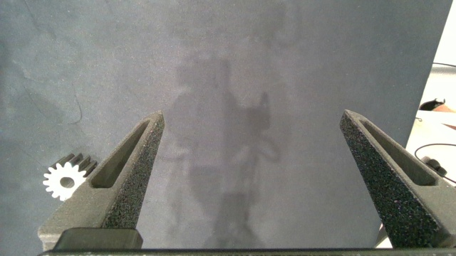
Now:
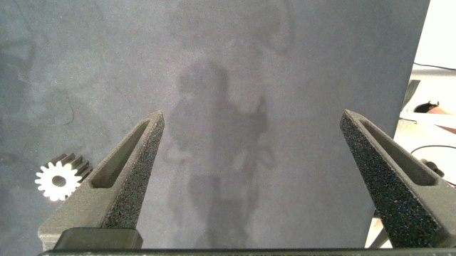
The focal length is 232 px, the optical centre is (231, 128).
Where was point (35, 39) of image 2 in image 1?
[41, 34]
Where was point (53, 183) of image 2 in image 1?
[61, 184]
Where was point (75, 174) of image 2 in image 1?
[84, 175]
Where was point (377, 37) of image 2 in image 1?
[396, 35]
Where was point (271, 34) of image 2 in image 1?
[287, 31]
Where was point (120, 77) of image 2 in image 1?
[129, 74]
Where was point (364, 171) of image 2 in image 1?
on the gripper
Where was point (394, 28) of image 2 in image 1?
[415, 26]
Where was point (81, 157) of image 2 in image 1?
[89, 157]
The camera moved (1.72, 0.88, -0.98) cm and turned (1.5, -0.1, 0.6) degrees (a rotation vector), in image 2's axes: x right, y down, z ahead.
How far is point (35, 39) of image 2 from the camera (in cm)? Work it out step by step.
Match in image 1: (41, 34)
Lens distortion: small
Without the rotation = (41, 34) rotated by (-1.5, 0.1, -0.6) degrees = (43, 43)
Disparity in x = 43 - 35 = 8 px, too small to triangulate
Depth by eye ≈ 26.5 cm
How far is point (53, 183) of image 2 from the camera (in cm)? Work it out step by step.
Match in image 1: (61, 184)
Lens distortion: small
Without the rotation = (61, 184) rotated by (-1.5, 0.1, -0.6) degrees = (61, 192)
Disparity in y = 192 - 183 = 9 px, too small to triangulate
Depth by eye ≈ 27.7 cm
